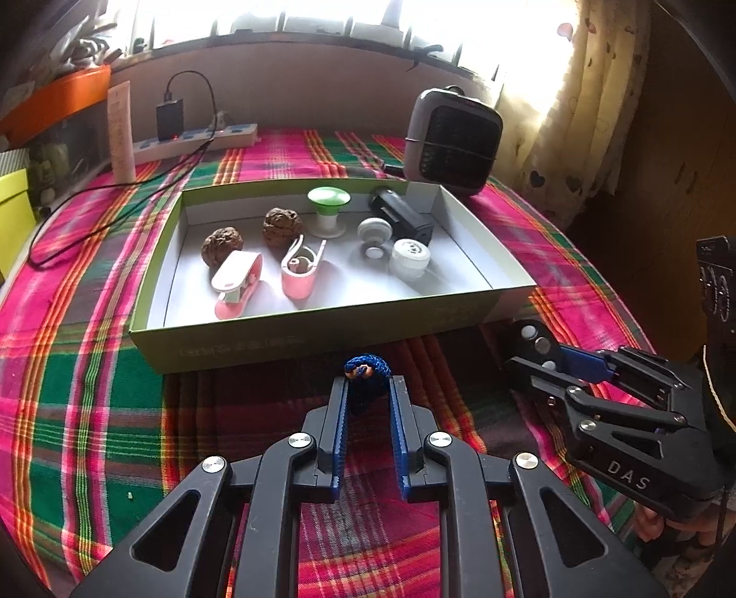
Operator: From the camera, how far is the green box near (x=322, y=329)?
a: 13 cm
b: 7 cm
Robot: a: 13 cm
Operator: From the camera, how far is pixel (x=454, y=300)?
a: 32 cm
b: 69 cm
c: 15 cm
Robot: c: 15 cm
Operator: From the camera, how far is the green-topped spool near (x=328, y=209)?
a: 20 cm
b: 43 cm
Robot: a: 20 cm
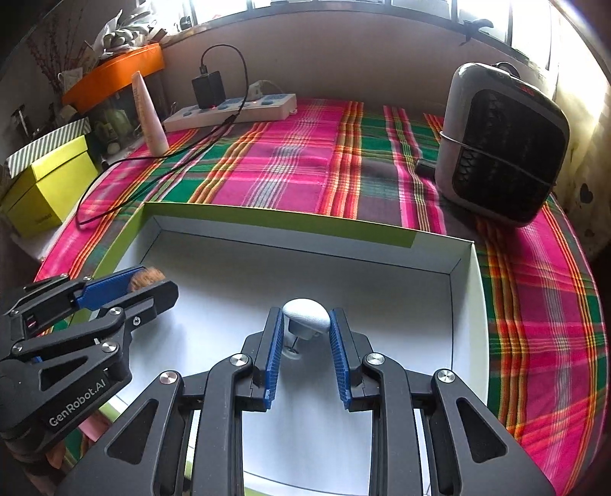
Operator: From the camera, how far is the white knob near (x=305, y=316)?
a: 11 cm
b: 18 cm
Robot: a: 11 cm
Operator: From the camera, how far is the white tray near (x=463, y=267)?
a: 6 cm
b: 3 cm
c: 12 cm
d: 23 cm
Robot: c: 12 cm
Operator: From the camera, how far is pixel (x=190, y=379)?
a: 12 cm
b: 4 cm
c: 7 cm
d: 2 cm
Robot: c: 7 cm
